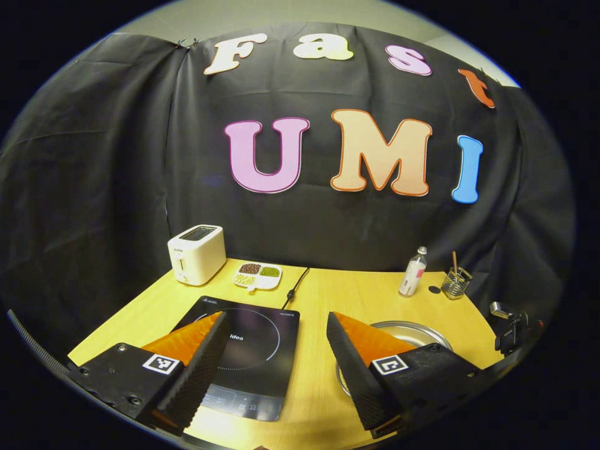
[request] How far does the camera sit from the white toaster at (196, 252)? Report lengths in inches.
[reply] 20.3 in
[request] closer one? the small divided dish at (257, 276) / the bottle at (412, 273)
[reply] the bottle
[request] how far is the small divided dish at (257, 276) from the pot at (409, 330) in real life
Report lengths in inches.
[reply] 19.5 in
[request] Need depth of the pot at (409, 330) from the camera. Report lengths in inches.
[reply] 13.3 in
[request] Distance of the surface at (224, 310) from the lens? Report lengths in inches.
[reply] 15.9 in
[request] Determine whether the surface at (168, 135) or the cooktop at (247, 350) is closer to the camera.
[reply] the cooktop at (247, 350)
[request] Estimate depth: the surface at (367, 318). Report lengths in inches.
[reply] 18.4 in
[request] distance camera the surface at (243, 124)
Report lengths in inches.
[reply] 23.2 in
